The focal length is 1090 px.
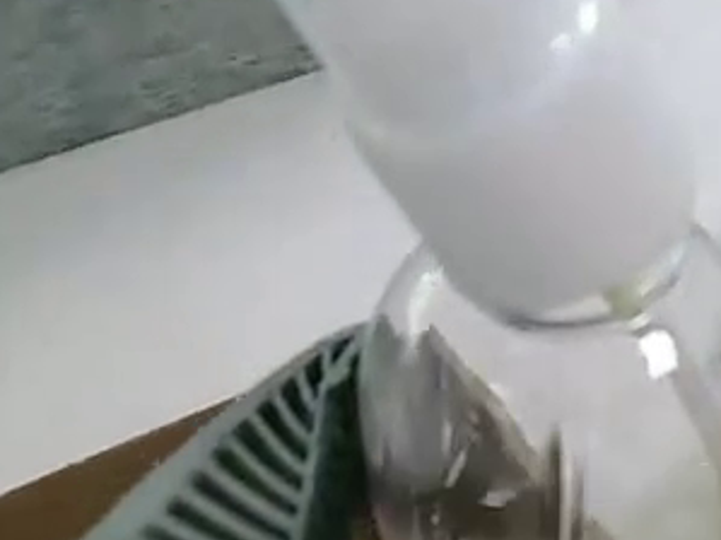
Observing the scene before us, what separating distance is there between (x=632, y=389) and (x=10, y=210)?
365 mm

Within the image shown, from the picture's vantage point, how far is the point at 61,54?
0.42m

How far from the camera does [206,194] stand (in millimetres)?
425

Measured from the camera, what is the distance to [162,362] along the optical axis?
36.0 cm

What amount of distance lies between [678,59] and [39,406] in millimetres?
280

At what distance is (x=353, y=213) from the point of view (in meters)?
0.40

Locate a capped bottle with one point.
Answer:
[461, 61]

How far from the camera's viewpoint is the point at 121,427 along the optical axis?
1.121ft

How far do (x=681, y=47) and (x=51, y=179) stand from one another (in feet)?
0.86

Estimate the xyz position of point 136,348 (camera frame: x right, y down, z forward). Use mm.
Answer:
(-71, 24, 368)

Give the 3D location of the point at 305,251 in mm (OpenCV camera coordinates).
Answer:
(-19, -7, 391)

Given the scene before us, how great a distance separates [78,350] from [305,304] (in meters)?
0.07

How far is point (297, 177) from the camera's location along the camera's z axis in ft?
1.39

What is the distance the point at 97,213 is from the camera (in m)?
0.42

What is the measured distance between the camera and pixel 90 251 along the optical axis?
0.41 metres
